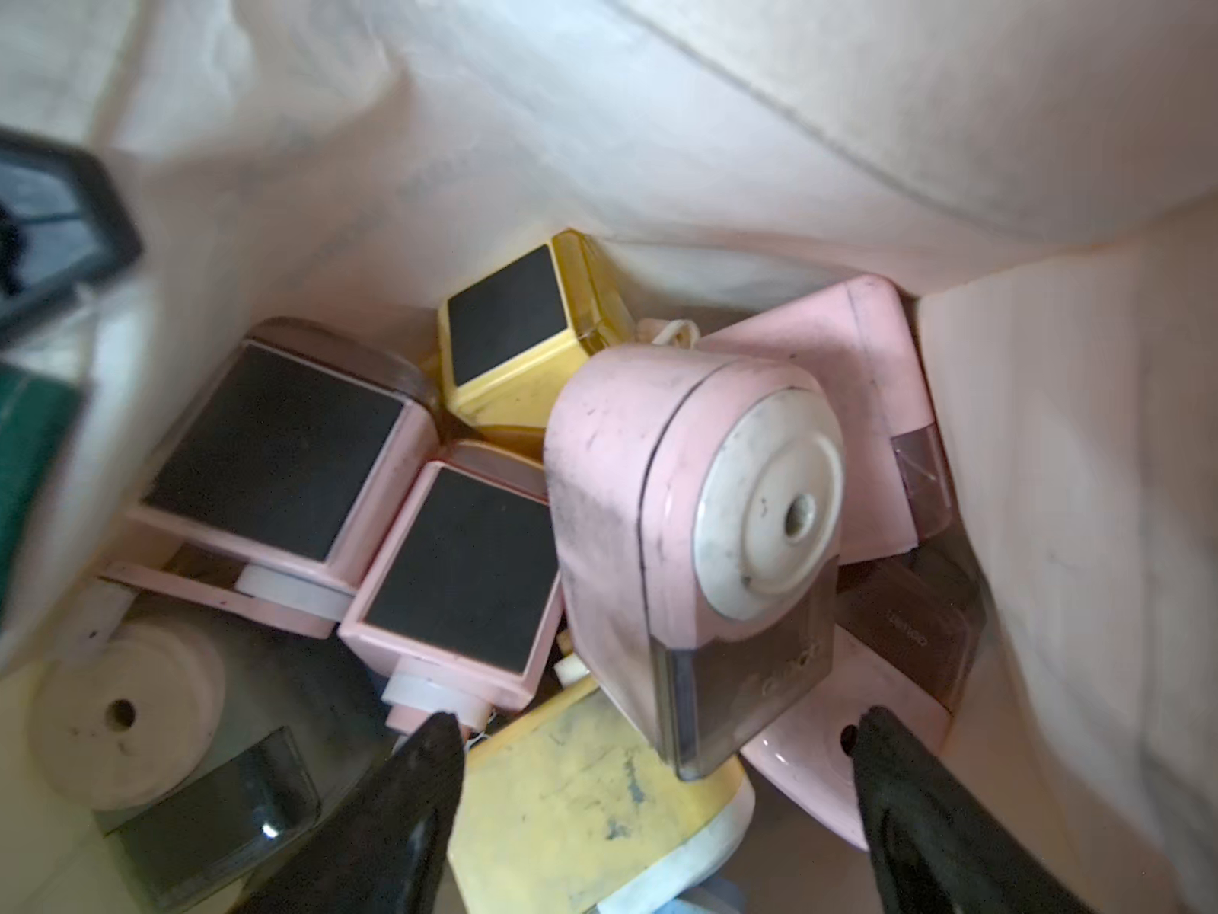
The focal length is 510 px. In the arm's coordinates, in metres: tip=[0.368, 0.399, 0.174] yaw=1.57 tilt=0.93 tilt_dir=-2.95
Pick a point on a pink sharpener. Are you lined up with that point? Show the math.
Pink sharpener: pixel (694, 445)
Going straight down, the gripper lands at: (683, 734)
Error right in the image ≈ 0.011 m
Error up in the image ≈ 0.044 m
Image right, in the arm's axes = (cos(yaw), sin(yaw)) = (cos(1.57), sin(1.57)) = (0.001, 1.000)
Image up, in the arm's axes = (-sin(yaw), cos(yaw)) = (-1.000, 0.001)
Move = error right × image right + error up × image up = 0.011 × (0.001, 1.000) + 0.044 × (-1.000, 0.001) = (-0.044, 0.011) m
Goal = tip + move = (0.368, 0.399) + (-0.044, 0.011) = (0.324, 0.410) m
Distance to move = √((-0.044)² + 0.011²) = 0.045 m
Lined up (within 0.02 m)? 0.045 ≥ 0.02, so no
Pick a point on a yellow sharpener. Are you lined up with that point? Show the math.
Yellow sharpener: pixel (521, 328)
Going straight down, the gripper lands at: (683, 734)
Error right in the image ≈ -0.044 m
Error up in the image ≈ 0.098 m
Image right, in the arm's axes = (cos(yaw), sin(yaw)) = (cos(1.57), sin(1.57)) = (0.001, 1.000)
Image up, in the arm's axes = (-sin(yaw), cos(yaw)) = (-1.000, 0.001)
Move = error right × image right + error up × image up = -0.044 × (0.001, 1.000) + 0.098 × (-1.000, 0.001) = (-0.098, -0.044) m
Goal = tip + move = (0.368, 0.399) + (-0.098, -0.044) = (0.270, 0.355) m
Distance to move = √((-0.098)² + (-0.044)²) = 0.107 m
Lined up (within 0.02 m)? 0.107 ≥ 0.02, so no
